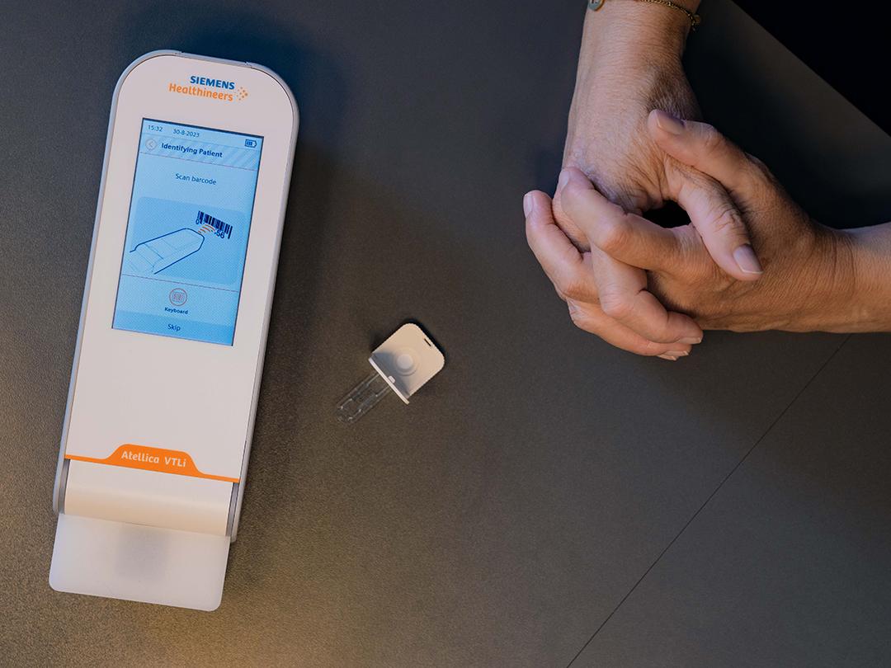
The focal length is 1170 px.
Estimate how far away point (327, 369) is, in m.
0.59
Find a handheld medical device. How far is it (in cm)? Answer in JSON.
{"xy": [175, 331], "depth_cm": 57.0}
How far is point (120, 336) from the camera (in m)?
0.57
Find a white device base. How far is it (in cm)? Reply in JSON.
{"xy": [139, 563], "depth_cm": 57.1}
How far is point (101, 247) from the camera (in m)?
0.57
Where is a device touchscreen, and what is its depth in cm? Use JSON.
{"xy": [188, 231], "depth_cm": 56.8}
